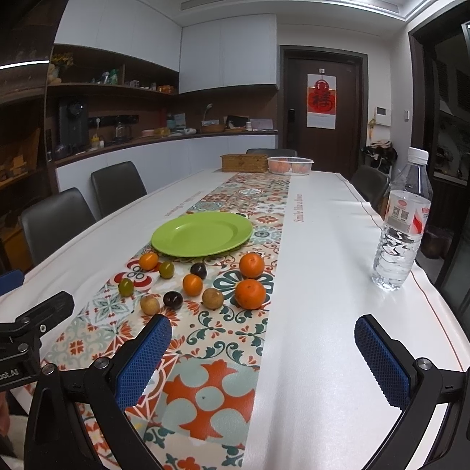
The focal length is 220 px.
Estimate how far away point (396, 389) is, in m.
0.059
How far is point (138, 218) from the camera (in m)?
0.593
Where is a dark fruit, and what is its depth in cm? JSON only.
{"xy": [172, 299], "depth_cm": 27.2}
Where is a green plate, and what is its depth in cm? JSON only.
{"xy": [200, 234], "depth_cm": 47.9}
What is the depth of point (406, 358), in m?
0.066
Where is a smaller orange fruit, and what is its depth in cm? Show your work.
Position in the image: (192, 284)
Endpoints: (192, 274), (192, 296)
Apparent size = 296 - 274 = 22 px
Physical size: about 3.1 cm
Depth = focal length * physical size / apparent size = 220 * 3.1 / 22 = 31.0 cm
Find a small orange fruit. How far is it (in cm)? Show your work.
Position in the image: (251, 293)
Endpoints: (234, 294), (265, 294)
Apparent size = 265 - 234 = 31 px
Physical size: about 4.0 cm
Depth = focal length * physical size / apparent size = 220 * 4.0 / 31 = 28.4 cm
